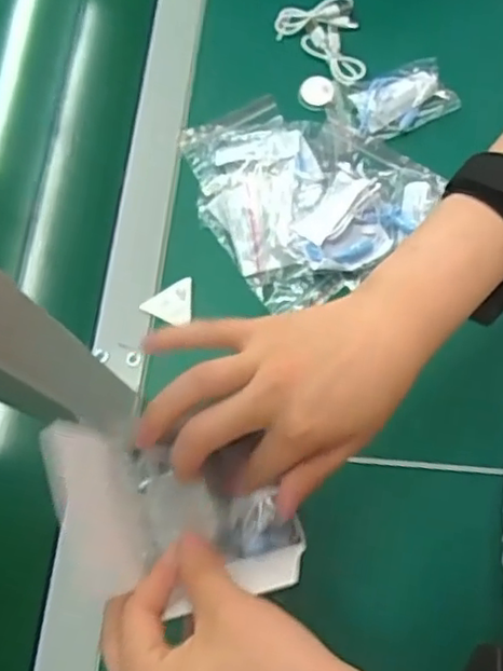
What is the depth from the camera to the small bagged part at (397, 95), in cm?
58.4
